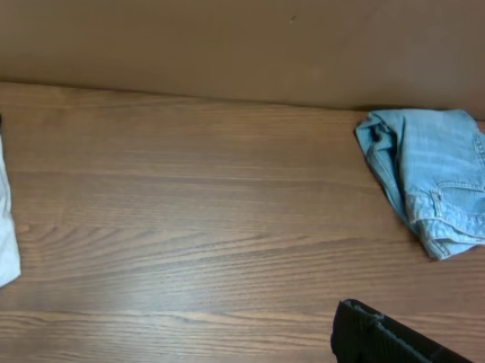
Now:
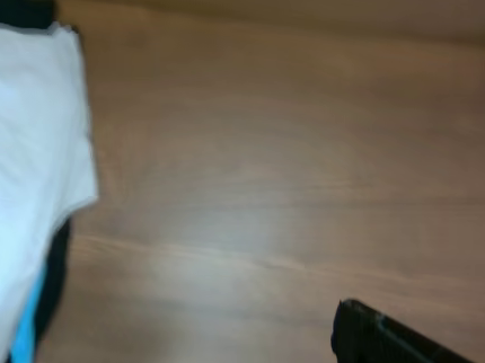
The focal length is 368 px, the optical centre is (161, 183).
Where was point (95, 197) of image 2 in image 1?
[18, 272]
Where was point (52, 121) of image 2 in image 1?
out of view
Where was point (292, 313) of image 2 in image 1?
out of view
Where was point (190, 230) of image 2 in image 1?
[111, 294]
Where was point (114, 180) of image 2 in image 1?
[36, 253]
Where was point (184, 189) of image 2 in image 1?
[104, 256]
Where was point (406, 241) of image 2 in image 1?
[303, 283]
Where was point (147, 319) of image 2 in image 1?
out of view
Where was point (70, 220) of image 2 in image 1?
out of view
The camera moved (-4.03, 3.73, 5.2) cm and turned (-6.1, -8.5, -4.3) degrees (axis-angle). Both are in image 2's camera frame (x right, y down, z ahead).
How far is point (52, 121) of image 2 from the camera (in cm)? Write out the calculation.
Match in image 1: out of view, so can't triangulate
Depth by eye ≈ 50.2 cm
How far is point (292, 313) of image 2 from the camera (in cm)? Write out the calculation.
Match in image 1: out of view, so can't triangulate
Depth by eye ≈ 46.8 cm
